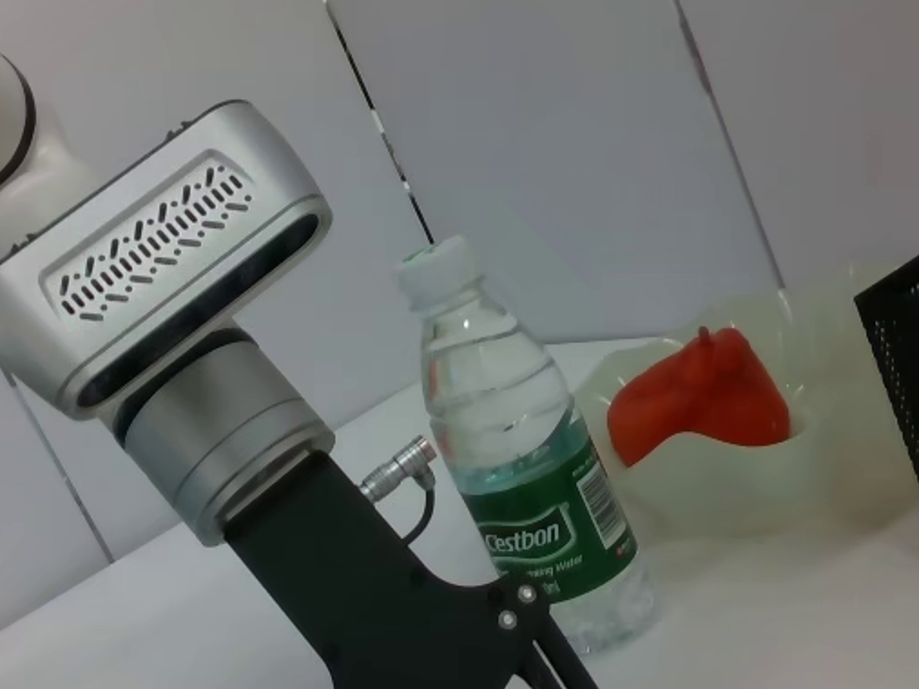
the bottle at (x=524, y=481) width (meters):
0.06
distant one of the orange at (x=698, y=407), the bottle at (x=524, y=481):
orange
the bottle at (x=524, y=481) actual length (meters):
0.18
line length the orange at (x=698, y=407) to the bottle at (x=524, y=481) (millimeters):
143
